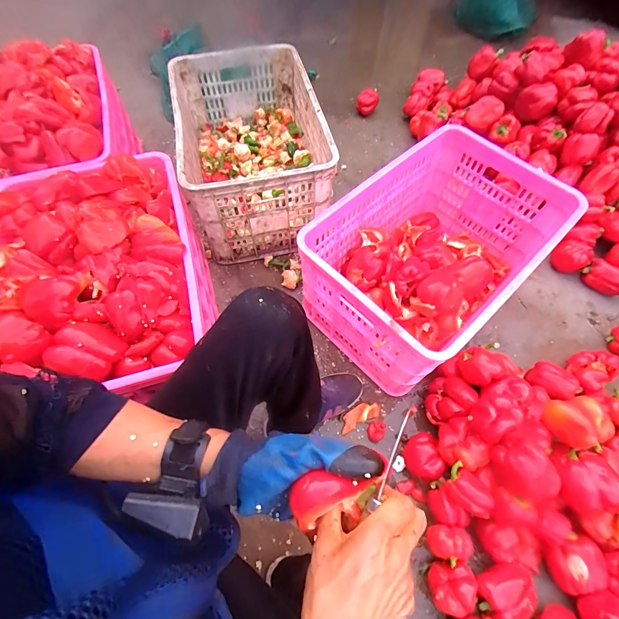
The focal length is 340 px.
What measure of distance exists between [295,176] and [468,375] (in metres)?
0.57

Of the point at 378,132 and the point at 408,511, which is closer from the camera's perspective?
the point at 408,511

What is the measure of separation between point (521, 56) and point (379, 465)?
1438mm

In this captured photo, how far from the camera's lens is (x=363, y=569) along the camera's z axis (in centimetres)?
23.6

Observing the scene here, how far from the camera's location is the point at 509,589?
1.867ft

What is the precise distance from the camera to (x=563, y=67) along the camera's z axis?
3.442ft

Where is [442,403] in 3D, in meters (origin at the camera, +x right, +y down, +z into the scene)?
(0.284, 0.201, 0.717)

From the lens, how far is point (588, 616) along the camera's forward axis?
1.877 ft

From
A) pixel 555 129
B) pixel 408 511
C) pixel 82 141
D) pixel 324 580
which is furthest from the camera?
pixel 555 129

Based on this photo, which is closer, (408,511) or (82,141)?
(408,511)

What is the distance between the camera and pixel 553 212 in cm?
75.4

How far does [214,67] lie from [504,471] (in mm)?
1237

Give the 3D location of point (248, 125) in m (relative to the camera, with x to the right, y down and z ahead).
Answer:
(-0.195, -0.590, 1.074)

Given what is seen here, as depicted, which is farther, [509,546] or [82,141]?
[82,141]

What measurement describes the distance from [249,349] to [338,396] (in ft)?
1.36

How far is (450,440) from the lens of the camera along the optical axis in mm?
664

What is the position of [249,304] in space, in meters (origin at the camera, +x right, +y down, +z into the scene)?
(-0.069, -0.005, 0.391)

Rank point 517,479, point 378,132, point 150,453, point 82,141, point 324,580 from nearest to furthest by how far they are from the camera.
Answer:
point 324,580, point 150,453, point 517,479, point 82,141, point 378,132

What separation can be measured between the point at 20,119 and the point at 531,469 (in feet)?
4.04

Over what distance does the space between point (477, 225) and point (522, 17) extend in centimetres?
128.1

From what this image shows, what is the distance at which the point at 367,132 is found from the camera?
1.21 metres

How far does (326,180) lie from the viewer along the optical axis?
777 millimetres

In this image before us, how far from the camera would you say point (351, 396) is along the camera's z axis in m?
0.75
